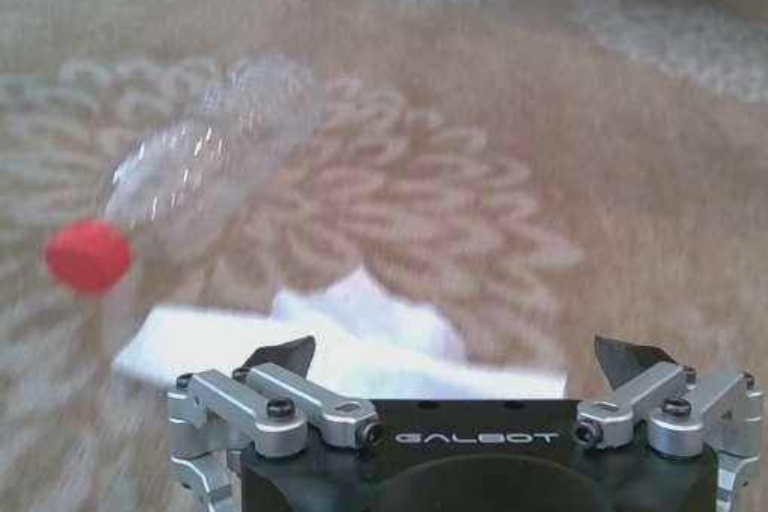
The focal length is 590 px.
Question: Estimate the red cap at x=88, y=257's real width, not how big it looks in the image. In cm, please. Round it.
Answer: 3

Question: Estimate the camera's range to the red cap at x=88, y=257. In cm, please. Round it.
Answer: 25

